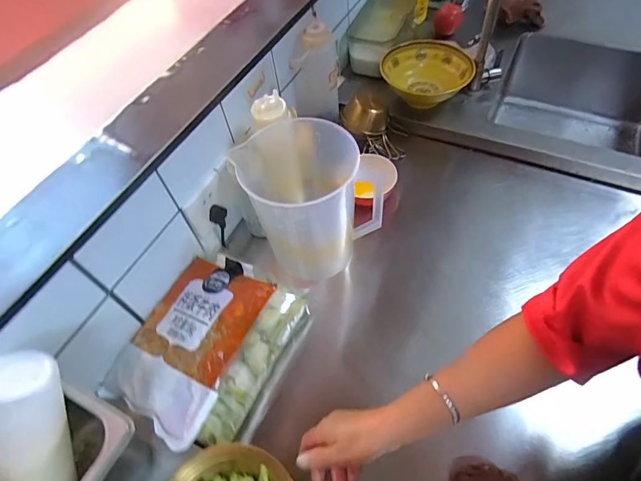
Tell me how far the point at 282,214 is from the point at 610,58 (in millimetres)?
1036

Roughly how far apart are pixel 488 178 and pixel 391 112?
232mm

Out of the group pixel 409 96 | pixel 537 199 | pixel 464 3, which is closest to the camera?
pixel 537 199

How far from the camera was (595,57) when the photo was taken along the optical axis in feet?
3.378

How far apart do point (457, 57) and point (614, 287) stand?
2.284 feet

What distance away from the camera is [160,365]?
54.2 centimetres

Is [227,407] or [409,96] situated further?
[409,96]

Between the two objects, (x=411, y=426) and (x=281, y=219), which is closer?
(x=411, y=426)

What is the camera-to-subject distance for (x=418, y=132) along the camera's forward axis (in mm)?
842

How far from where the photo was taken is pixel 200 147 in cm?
70.1

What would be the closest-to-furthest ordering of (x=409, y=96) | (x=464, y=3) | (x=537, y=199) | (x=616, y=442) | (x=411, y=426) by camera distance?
(x=411, y=426) → (x=616, y=442) → (x=537, y=199) → (x=409, y=96) → (x=464, y=3)

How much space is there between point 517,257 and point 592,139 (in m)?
0.622

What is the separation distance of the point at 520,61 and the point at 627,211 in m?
0.508

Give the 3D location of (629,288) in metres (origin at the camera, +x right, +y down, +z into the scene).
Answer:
(0.228, 0.036, 0.296)

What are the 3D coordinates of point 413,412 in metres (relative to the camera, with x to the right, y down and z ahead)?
(0.098, 0.183, 0.426)

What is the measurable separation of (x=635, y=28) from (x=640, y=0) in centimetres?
7.0

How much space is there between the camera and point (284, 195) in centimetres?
63.7

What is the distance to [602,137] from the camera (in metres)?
1.049

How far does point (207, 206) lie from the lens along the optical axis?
0.643 m

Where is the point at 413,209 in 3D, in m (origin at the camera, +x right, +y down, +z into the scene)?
(0.171, -0.058, 0.743)

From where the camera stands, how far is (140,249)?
1.944 ft

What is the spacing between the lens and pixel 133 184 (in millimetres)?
525
